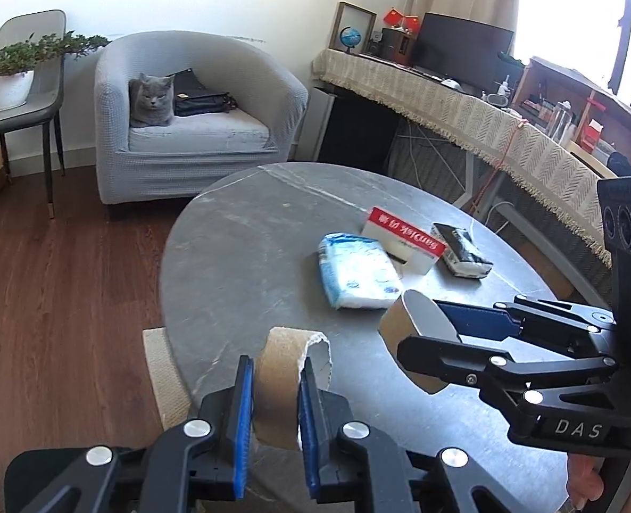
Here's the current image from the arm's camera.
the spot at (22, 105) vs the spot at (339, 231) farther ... the spot at (22, 105)
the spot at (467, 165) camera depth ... 46.1 inches
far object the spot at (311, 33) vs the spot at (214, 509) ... the spot at (311, 33)
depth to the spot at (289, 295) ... 9.1 inches
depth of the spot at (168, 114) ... 34.3 inches
